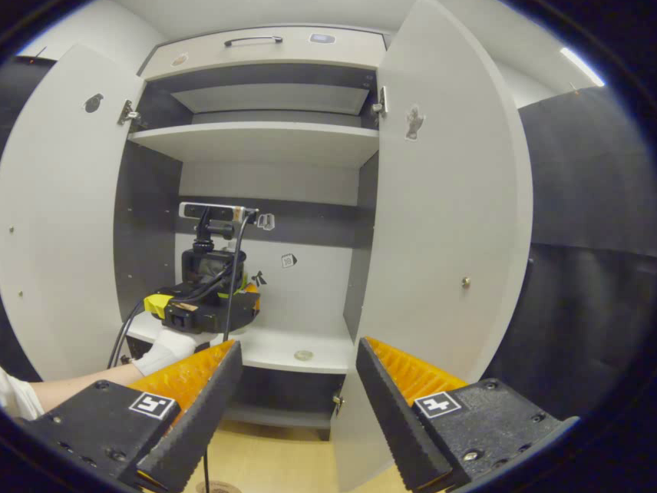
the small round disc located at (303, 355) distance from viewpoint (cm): 44.8
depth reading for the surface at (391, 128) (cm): 31.3
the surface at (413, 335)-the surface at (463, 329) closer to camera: surface at (463, 329)
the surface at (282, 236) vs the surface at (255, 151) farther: surface at (282, 236)
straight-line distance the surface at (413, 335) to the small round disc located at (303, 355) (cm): 30.0
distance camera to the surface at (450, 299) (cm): 17.4
